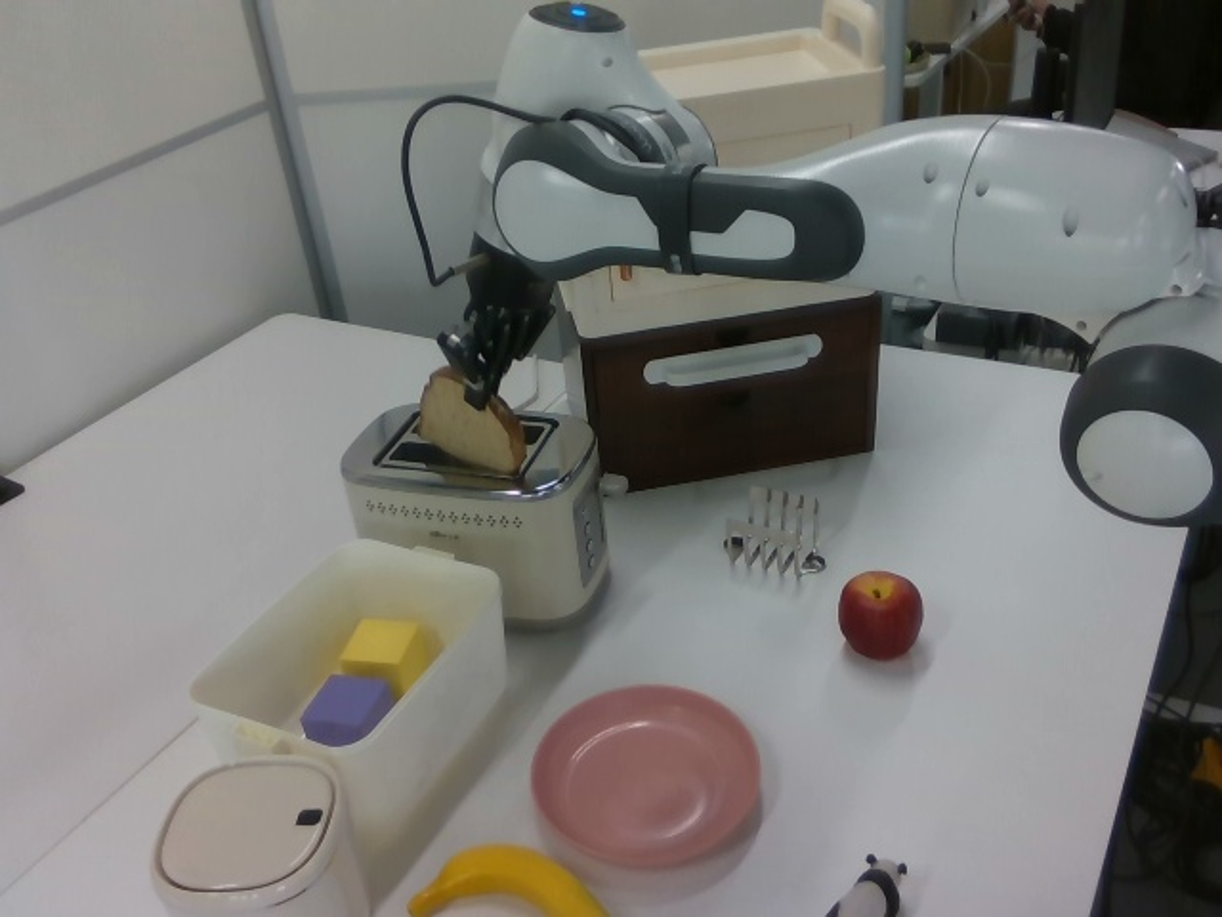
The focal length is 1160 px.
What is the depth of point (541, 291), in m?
0.944
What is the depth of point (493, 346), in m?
0.987
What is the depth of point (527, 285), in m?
0.931
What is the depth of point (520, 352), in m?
1.035
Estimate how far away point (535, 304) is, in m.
0.951
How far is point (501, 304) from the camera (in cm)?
94.2
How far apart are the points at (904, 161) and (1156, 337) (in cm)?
16.8
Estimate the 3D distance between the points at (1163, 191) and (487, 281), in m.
0.505
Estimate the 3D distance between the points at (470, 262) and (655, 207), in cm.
27.2
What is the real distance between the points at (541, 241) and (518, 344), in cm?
26.1
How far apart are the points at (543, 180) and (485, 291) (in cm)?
21.2
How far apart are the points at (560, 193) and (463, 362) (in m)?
0.260
